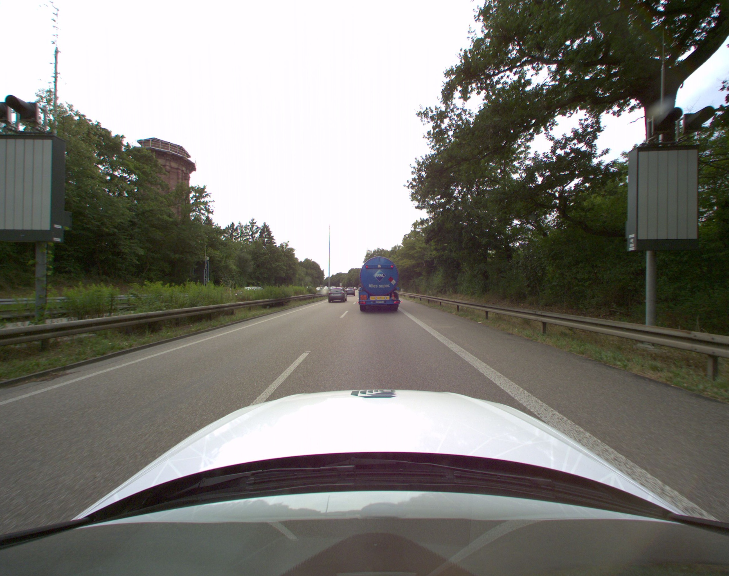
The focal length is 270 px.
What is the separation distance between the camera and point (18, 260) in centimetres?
2070

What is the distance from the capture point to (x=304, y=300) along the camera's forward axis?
29112mm

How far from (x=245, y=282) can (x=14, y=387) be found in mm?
61760

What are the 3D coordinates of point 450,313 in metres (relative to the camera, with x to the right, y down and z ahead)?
(4.61, 1.52, 15.50)

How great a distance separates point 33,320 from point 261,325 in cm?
613

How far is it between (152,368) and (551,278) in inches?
585

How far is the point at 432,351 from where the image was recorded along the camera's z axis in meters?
6.52

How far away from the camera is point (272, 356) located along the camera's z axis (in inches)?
241

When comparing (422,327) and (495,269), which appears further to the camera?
(495,269)

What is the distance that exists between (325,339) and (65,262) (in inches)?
1141

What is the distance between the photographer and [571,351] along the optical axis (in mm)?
6313

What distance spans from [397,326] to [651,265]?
7839 mm

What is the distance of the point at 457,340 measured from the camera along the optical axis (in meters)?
7.69

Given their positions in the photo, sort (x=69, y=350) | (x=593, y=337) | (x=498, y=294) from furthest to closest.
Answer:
(x=498, y=294)
(x=593, y=337)
(x=69, y=350)

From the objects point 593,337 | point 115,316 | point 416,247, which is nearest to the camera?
point 593,337

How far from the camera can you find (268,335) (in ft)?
29.1

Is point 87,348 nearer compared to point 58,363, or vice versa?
point 58,363

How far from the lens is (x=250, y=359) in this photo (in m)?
5.94

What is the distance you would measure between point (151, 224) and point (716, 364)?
42452 millimetres

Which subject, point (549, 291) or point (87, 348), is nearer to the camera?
point (87, 348)

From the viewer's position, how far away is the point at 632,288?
10.0m

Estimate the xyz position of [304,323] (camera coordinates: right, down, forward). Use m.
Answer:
(-2.83, 1.60, 11.85)

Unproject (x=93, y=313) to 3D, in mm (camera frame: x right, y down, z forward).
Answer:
(-7460, 725, 7360)
